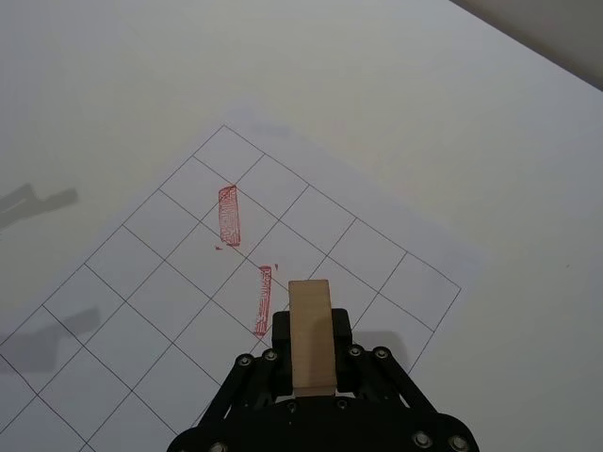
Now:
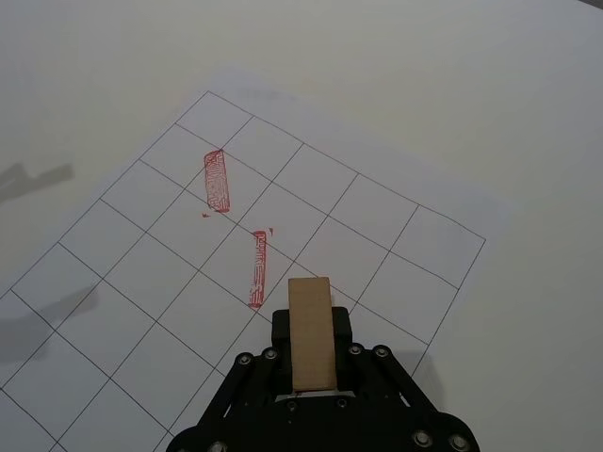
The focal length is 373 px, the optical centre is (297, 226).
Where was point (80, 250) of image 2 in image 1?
[104, 272]
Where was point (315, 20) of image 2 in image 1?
[326, 60]
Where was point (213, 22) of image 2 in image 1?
[229, 54]
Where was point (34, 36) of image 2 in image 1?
[58, 54]
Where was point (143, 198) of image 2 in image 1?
[162, 227]
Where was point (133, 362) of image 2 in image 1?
[152, 377]
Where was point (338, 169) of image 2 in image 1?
[339, 212]
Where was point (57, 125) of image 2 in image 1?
[80, 149]
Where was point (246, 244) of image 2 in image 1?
[253, 277]
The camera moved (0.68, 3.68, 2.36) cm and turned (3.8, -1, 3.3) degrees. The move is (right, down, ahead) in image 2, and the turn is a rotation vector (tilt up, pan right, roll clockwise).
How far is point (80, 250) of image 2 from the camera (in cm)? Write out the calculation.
In image 1: (104, 272)
Lens distortion: small
With the camera's turn undone = (104, 272) rotated by (-3.8, 1, -3.3) degrees = (114, 308)
Shift in y = 308 - 250 = 58 px
Pixels from centre = 308 - 226 = 82 px
Depth = (focal length * move down - pixels from centre * move ahead) / shift = (373 * 3.68 - 82 * 2.36) / 58 = (1372.64 - 193.52) / 58 = 1179.12 / 58 = 20.3 cm
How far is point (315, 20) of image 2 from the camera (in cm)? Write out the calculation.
In image 1: (326, 60)
Lens distortion: small
With the camera's turn undone = (326, 60) rotated by (-3.8, 1, -3.3) degrees = (323, 87)
Shift in y = 87 - 20 = 67 px
Pixels from centre = 87 - 226 = -139 px
Depth = (focal length * move down - pixels from centre * move ahead) / shift = (373 * 3.68 - (-139) * 2.36) / 67 = (1372.64 - (-328.04)) / 67 = 1700.68 / 67 = 25.4 cm
